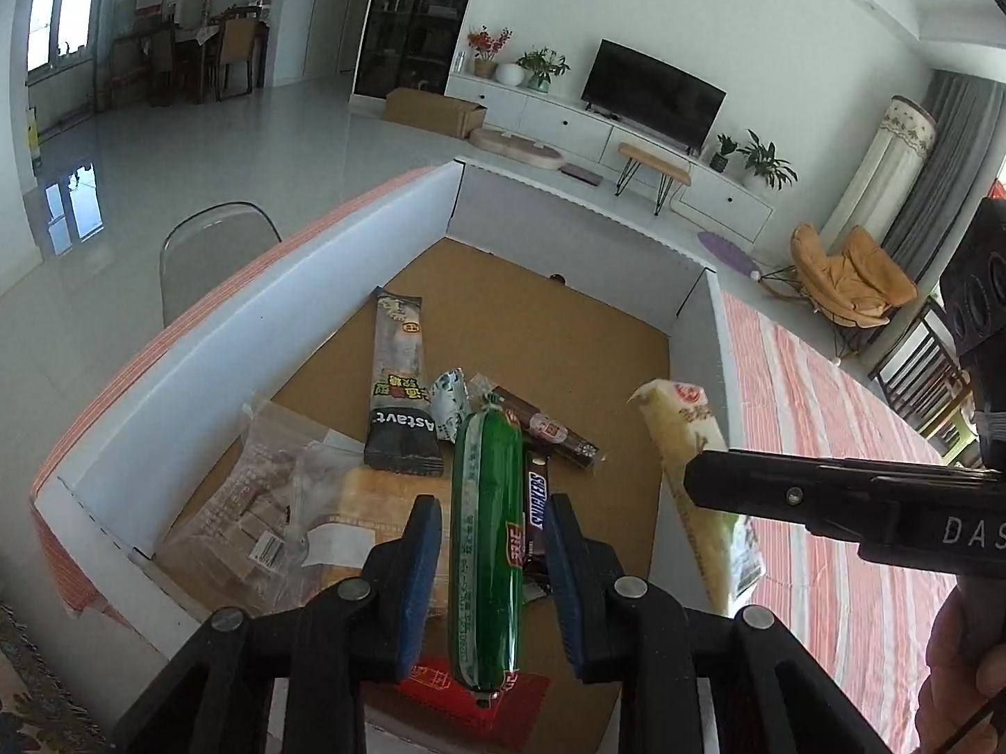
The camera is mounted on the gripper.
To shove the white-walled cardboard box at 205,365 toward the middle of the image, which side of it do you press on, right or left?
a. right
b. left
b
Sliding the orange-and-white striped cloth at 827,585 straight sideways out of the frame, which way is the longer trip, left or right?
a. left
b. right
a
